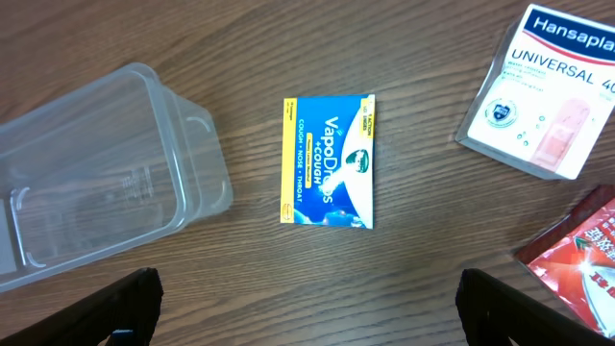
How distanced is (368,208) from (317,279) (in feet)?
0.29

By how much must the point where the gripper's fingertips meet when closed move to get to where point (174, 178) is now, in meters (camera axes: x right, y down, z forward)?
(-0.093, -0.030, 0.129)

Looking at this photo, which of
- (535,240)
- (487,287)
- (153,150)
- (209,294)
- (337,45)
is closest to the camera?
(487,287)

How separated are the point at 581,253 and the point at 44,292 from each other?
1.780 ft

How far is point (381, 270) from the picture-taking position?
0.919ft

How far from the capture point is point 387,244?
0.28 m

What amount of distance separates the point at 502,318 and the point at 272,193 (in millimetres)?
248

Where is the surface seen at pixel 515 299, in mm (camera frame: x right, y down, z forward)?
(48, 29, 70)

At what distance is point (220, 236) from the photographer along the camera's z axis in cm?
32.1

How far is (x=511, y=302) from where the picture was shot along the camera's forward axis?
7.0cm

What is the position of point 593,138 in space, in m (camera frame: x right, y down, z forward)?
(0.200, -0.023, 0.214)

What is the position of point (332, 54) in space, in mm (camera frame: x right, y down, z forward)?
(26, -113, 299)

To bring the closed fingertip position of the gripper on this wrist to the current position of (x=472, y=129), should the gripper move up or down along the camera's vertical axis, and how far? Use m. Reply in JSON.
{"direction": "up", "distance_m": 0.067}

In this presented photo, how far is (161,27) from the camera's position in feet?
1.14

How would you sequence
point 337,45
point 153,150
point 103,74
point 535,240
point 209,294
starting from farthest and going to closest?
point 103,74, point 153,150, point 209,294, point 337,45, point 535,240

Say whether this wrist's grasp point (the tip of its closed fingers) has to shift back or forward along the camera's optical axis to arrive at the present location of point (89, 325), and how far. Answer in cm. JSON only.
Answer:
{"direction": "back", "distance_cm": 2.8}

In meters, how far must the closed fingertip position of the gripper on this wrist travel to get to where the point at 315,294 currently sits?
0.22

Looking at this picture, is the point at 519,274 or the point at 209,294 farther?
the point at 209,294

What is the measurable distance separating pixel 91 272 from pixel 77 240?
0.04 m

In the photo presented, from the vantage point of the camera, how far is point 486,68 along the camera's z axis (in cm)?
26.5

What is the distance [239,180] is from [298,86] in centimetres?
11.1

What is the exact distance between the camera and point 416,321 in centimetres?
27.1

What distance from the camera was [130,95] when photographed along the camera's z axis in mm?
274

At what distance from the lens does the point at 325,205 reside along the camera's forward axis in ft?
0.88

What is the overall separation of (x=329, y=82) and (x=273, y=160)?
0.09 meters

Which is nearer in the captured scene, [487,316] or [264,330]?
[487,316]

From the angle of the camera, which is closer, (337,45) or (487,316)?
(487,316)
